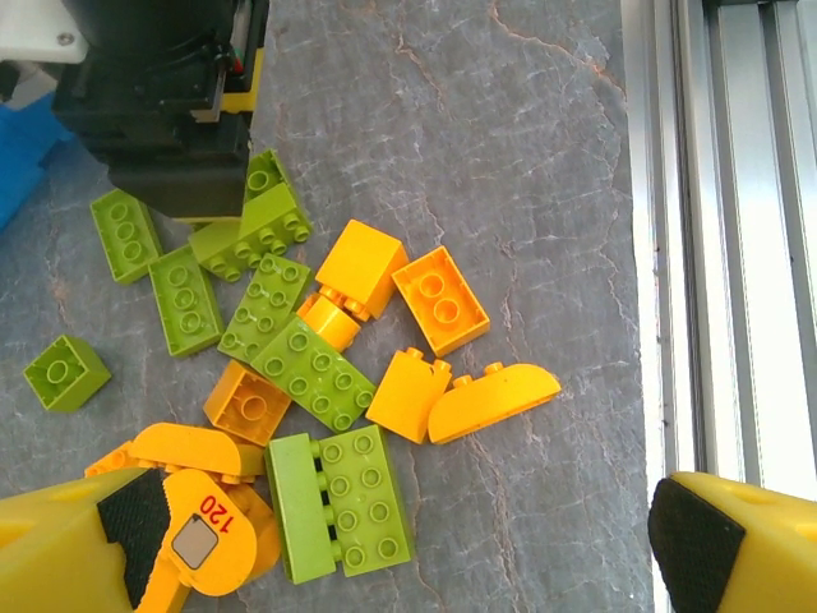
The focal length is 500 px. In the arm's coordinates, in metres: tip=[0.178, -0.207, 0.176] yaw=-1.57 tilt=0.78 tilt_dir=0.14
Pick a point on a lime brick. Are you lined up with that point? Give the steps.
Lime brick: pixel (185, 300)
Spot straight below the gripper: (462, 481)
Gap right in the image ≈ -0.158 m
Gap up in the image ≈ 0.102 m
Image right, in the arm's axes = (cos(yaw), sin(yaw)) = (cos(-1.57), sin(-1.57)) = (0.001, -1.000)
Image up, in the arm's axes = (-sin(yaw), cos(yaw)) = (1.000, 0.001)
Move = gap right * image right + gap up * image up = -0.158 * (0.001, -1.000) + 0.102 * (1.000, 0.001) = (0.102, 0.158) m
Goal = tip + move = (0.178, -0.207) + (0.102, 0.158) = (0.280, -0.049) m
Length of the move = sqrt(0.102^2 + 0.158^2) = 0.188 m
Lined up (within 0.02 m)? 0.188 >= 0.02, so no
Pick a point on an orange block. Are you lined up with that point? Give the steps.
Orange block: pixel (443, 305)
Spot straight below the gripper: (462, 481)
Gap right in the image ≈ -0.004 m
Gap up in the image ≈ 0.085 m
Image right, in the arm's axes = (cos(yaw), sin(yaw)) = (cos(-1.57), sin(-1.57)) = (0.001, -1.000)
Image up, in the arm's axes = (-sin(yaw), cos(yaw)) = (1.000, 0.001)
Move = gap right * image right + gap up * image up = -0.004 * (0.001, -1.000) + 0.085 * (1.000, 0.001) = (0.085, 0.004) m
Goal = tip + move = (0.178, -0.207) + (0.085, 0.004) = (0.263, -0.203) m
Length of the move = sqrt(0.085^2 + 0.004^2) = 0.085 m
Lined up (within 0.02 m)? 0.085 >= 0.02, so no
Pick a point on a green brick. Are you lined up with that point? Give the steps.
Green brick: pixel (67, 376)
Spot straight below the gripper: (462, 481)
Gap right in the image ≈ -0.219 m
Gap up in the image ≈ 0.058 m
Image right, in the arm's axes = (cos(yaw), sin(yaw)) = (cos(-1.57), sin(-1.57)) = (0.001, -1.000)
Image up, in the arm's axes = (-sin(yaw), cos(yaw)) = (1.000, 0.001)
Move = gap right * image right + gap up * image up = -0.219 * (0.001, -1.000) + 0.058 * (1.000, 0.001) = (0.058, 0.219) m
Goal = tip + move = (0.178, -0.207) + (0.058, 0.219) = (0.236, 0.012) m
Length of the move = sqrt(0.058^2 + 0.219^2) = 0.227 m
Lined up (within 0.02 m)? 0.227 >= 0.02, so no
